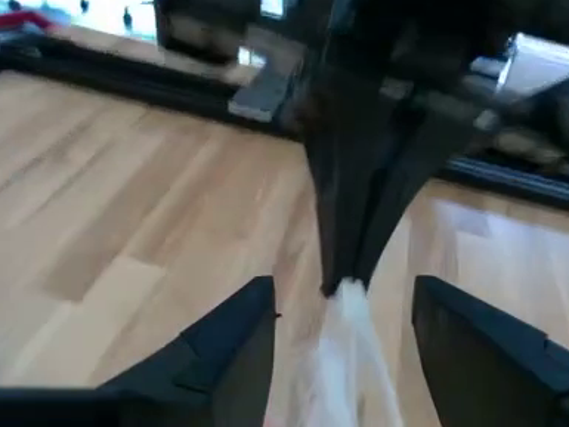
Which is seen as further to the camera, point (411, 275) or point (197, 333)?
point (411, 275)

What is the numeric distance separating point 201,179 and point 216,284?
13.6 centimetres

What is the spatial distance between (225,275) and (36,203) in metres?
0.179

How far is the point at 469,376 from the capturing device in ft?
0.248

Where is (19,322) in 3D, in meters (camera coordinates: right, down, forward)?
(-0.175, 0.073, 0.315)

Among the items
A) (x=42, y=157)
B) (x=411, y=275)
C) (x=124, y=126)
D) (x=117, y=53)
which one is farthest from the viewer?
(x=117, y=53)

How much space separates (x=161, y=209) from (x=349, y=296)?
0.283 meters

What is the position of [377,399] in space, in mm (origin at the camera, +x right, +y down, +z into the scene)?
(60, 121, 307)

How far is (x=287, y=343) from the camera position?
13.04 inches

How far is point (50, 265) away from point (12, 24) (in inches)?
100.22

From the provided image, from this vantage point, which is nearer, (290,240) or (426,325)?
(426,325)

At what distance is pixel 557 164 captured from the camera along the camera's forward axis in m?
0.204

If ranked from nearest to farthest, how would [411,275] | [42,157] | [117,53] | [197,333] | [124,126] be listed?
[197,333]
[411,275]
[42,157]
[124,126]
[117,53]

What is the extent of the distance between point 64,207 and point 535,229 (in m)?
0.444

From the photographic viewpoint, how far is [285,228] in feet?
1.401

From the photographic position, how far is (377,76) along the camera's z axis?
0.578 ft

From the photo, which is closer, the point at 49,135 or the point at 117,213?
the point at 117,213

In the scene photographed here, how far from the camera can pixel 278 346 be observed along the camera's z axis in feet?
1.080

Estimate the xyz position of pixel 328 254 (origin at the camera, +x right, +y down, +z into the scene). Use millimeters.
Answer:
(17, 16, 182)

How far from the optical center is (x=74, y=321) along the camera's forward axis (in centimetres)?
32.2

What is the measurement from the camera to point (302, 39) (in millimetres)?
178

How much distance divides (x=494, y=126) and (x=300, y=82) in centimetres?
7.9

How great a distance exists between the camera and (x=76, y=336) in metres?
0.313
